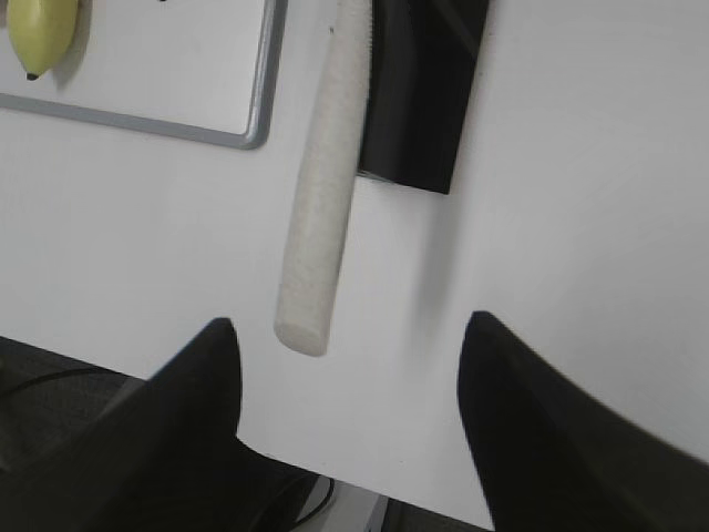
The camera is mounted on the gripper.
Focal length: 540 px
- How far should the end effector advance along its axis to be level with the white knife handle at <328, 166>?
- Something like 7.8 cm.
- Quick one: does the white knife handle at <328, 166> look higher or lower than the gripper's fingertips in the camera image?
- The white knife handle at <328, 166> is higher in the camera image.
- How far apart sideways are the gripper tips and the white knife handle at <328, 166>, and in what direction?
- About 0.6 cm to the left.
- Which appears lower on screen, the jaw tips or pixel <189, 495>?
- In the picture, pixel <189, 495> appears lower than the jaw tips.
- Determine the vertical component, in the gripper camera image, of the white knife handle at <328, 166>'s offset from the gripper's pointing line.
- Should be 2.2 cm up.
